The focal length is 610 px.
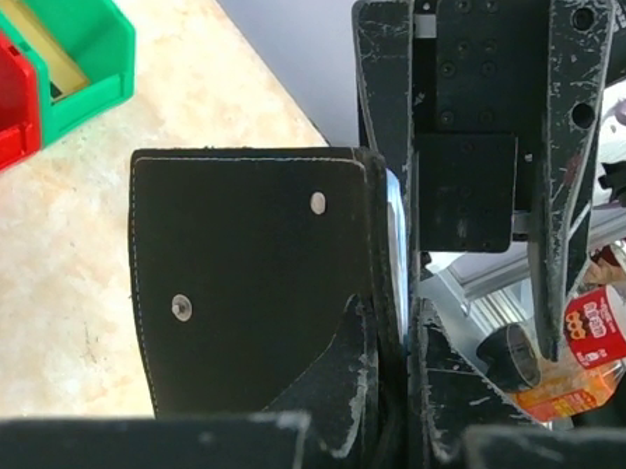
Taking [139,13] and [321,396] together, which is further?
[139,13]

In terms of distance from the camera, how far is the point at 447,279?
3.178 ft

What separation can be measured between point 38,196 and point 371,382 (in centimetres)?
46.6

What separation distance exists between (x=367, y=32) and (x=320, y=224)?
75mm

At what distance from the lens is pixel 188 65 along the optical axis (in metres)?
0.709

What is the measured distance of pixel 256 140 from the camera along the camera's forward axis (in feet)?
2.442

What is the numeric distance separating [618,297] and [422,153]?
0.710 meters

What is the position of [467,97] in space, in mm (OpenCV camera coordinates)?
(58, -52, 222)

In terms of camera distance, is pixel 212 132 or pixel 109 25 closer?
pixel 109 25

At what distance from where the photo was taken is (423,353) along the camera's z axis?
0.101m

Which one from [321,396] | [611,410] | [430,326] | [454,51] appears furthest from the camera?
[611,410]

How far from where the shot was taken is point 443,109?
0.226 metres

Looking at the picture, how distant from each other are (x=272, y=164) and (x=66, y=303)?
0.346 m

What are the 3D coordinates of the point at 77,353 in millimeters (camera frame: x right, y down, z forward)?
(-169, 87, 467)

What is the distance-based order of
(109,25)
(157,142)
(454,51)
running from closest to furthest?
(454,51) → (109,25) → (157,142)

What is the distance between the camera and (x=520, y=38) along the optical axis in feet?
0.687

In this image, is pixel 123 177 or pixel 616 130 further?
pixel 123 177

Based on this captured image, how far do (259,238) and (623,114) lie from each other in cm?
32.5

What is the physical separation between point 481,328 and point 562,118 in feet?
2.734

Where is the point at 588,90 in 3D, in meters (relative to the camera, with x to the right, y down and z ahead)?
(0.093, -0.049, 0.193)

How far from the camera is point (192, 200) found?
205 millimetres

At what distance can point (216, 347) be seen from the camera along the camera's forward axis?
21.2 centimetres

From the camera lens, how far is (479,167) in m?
0.228
